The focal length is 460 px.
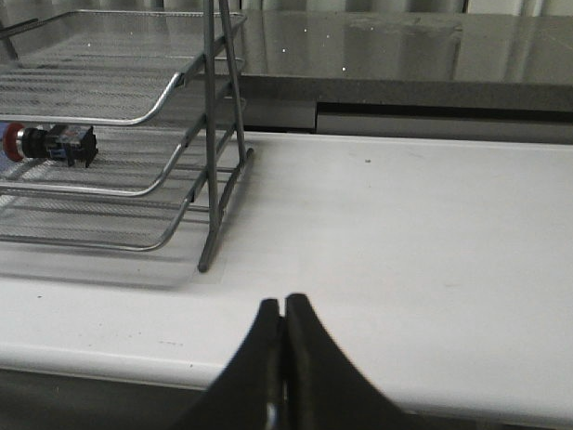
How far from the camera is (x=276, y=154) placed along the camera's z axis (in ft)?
2.260

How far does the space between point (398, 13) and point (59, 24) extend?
853mm

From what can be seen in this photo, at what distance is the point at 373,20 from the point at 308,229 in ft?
2.507

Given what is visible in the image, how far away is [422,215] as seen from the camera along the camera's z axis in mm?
554

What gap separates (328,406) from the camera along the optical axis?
6.8 centimetres

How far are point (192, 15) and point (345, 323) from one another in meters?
0.499

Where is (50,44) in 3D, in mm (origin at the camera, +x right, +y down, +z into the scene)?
(-314, -227, 605)

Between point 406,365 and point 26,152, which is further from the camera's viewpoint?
point 26,152

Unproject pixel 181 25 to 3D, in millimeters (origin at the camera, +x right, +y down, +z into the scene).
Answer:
(-154, -277, 667)

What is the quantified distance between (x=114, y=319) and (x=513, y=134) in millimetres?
632

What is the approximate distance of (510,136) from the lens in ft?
2.372

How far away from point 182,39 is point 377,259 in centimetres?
42.2

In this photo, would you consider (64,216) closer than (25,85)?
No

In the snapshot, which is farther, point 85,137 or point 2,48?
point 2,48

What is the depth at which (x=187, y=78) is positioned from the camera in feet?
1.294

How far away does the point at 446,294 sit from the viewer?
17.28 inches

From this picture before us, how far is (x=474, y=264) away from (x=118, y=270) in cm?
36.4

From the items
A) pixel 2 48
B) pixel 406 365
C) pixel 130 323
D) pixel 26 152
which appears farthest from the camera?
pixel 2 48

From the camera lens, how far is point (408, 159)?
67.6 cm

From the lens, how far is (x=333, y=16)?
3.779 feet

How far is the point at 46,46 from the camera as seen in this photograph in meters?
0.597

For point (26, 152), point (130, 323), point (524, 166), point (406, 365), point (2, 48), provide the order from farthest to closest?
point (524, 166) > point (2, 48) > point (26, 152) > point (130, 323) > point (406, 365)

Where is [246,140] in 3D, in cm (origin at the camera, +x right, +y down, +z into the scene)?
(-6.4, -11.9, 73.0)
